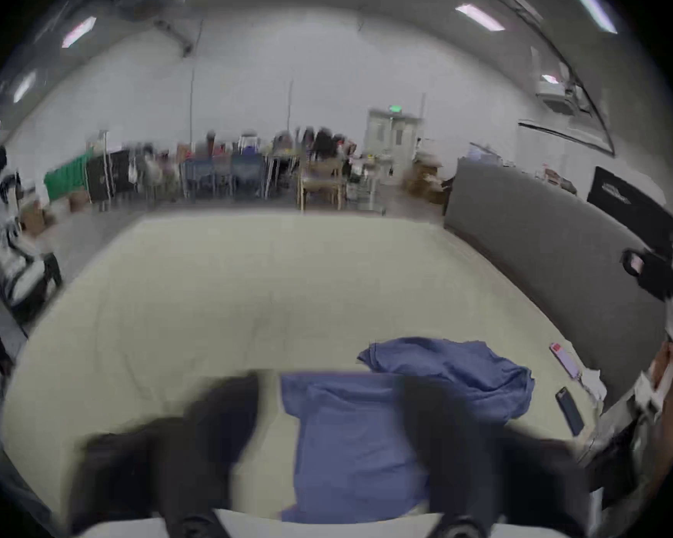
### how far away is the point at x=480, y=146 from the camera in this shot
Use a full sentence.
The camera is separated from the point at x=480, y=146 by 582.9 centimeters.

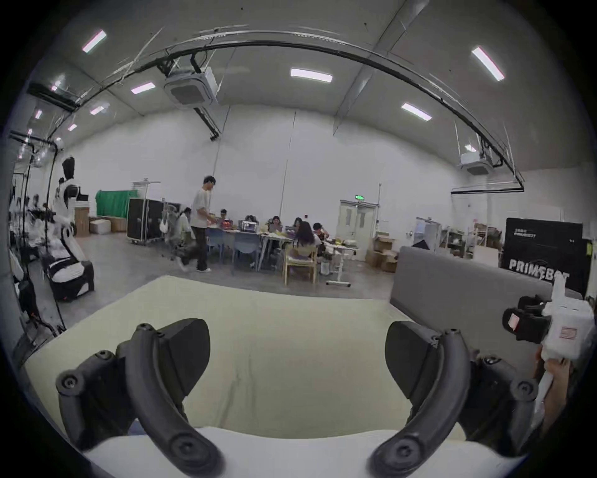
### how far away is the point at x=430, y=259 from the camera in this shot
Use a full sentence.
The camera is separated from the point at x=430, y=259 by 100.2 centimeters.

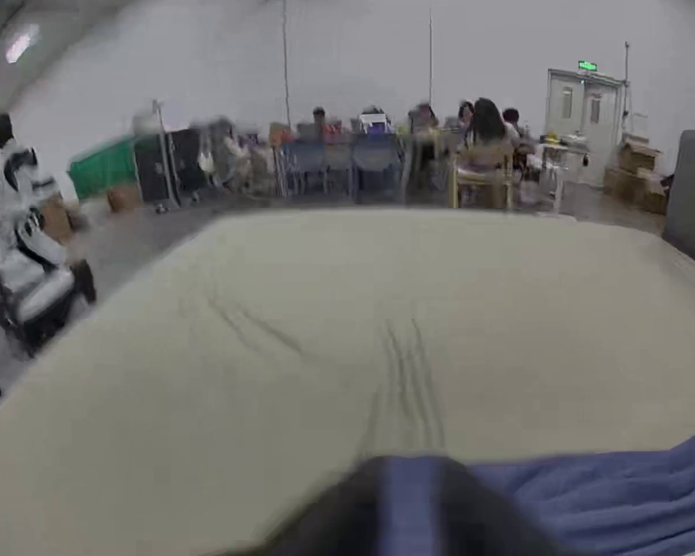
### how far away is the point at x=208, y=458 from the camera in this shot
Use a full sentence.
The camera is separated from the point at x=208, y=458 by 35.8 centimeters.

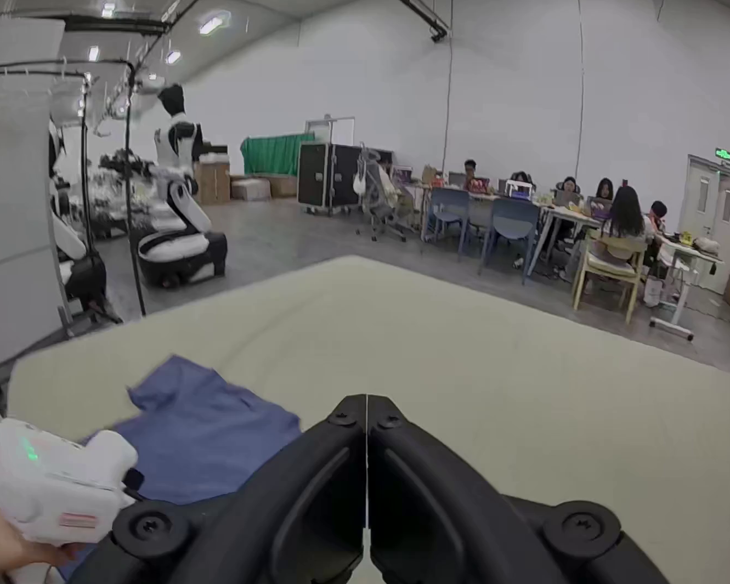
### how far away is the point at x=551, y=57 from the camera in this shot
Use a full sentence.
The camera is separated from the point at x=551, y=57 by 379.8 centimeters.

